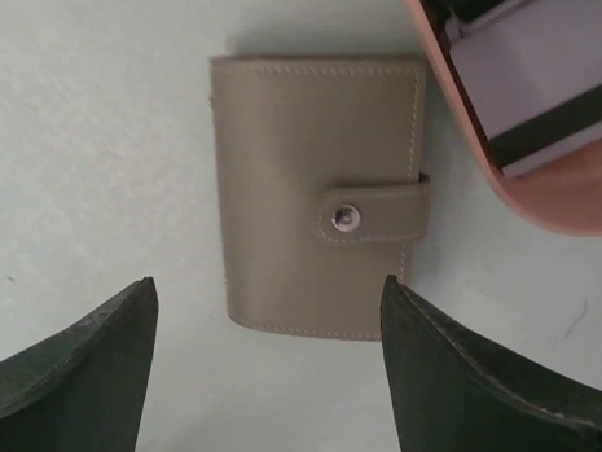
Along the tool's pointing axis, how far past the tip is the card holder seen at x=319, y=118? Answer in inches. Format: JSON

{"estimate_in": 2.7}

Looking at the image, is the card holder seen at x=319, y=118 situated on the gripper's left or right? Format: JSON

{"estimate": "right"}

